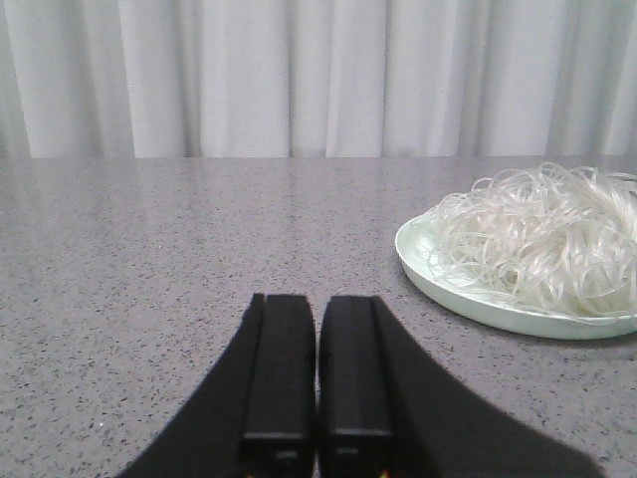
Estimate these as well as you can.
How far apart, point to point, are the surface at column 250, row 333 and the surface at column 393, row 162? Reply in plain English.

Best guess: 0.597 m.

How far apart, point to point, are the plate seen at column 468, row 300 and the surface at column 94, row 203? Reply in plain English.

Best guess: 0.400 m.

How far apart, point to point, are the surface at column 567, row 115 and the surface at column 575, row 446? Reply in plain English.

Best guess: 0.631 m.

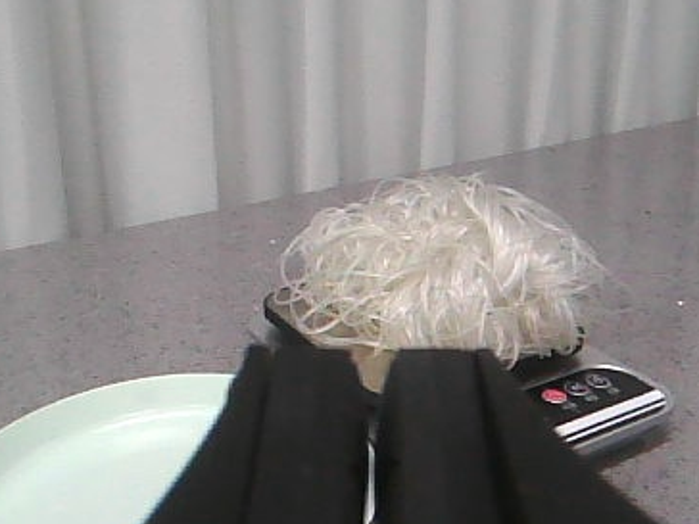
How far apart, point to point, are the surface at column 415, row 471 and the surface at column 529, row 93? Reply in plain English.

Best guess: 0.924 m.

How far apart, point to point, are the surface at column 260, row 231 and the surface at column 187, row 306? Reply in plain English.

Best guess: 0.148 m.

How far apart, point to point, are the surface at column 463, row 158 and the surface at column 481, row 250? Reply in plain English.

Best guess: 0.522 m.

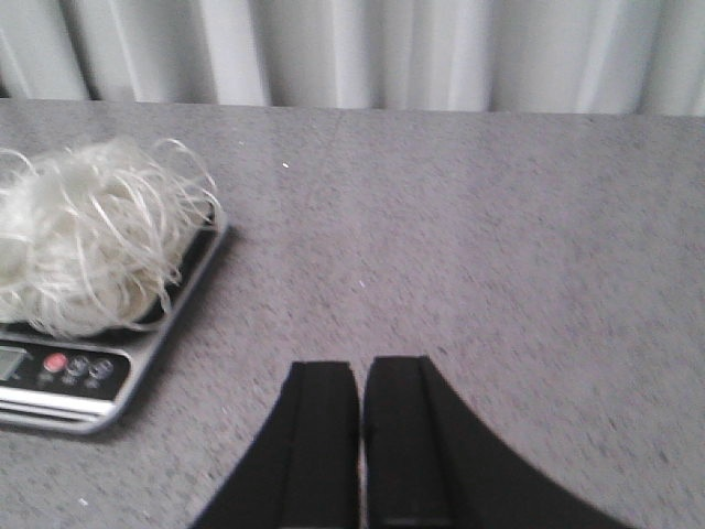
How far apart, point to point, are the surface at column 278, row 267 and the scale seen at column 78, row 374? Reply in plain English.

Best guess: 0.155 m.

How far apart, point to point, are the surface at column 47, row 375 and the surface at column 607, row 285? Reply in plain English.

Best guess: 0.367 m.

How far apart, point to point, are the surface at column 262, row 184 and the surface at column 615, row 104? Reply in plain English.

Best guess: 0.398 m.

